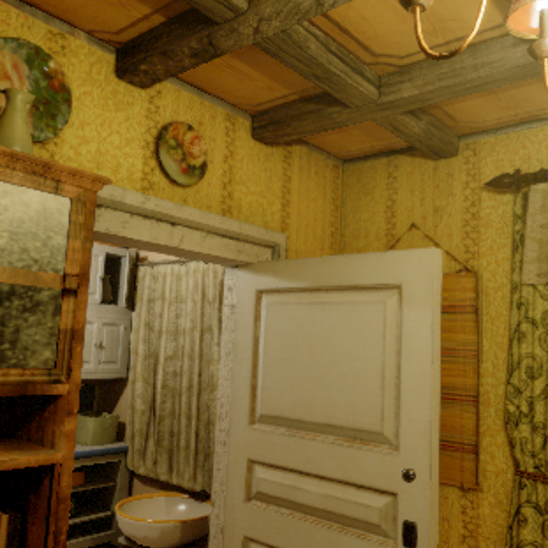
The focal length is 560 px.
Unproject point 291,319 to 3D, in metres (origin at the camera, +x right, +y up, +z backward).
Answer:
(0.09, -0.22, -2.72)

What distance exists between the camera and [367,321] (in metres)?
2.45

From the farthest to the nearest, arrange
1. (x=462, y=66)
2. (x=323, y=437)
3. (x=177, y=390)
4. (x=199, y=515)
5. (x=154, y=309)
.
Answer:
(x=154, y=309), (x=177, y=390), (x=199, y=515), (x=323, y=437), (x=462, y=66)

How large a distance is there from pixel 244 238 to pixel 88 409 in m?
3.04

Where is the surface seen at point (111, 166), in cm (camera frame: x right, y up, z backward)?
(-68, 45, -237)

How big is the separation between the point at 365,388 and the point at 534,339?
0.91 metres

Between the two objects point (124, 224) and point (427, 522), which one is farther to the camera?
point (124, 224)

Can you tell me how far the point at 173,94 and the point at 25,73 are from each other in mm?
719

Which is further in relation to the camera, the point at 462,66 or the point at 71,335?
the point at 462,66

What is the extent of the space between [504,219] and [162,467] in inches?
119

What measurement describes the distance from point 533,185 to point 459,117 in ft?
1.75

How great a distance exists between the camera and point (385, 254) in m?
2.43

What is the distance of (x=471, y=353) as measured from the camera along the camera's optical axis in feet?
9.75

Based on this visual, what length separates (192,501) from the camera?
4168 millimetres

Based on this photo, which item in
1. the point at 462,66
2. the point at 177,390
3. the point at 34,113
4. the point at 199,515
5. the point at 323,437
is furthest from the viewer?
the point at 177,390

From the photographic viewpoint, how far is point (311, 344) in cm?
263

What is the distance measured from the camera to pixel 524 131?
297cm

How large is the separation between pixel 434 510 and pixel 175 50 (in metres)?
2.04

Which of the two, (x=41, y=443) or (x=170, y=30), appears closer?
(x=41, y=443)

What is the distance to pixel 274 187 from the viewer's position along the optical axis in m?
3.17

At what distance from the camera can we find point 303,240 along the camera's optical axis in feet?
11.0

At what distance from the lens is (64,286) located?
169 cm

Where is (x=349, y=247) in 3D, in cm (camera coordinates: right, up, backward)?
(48, 17, -359)
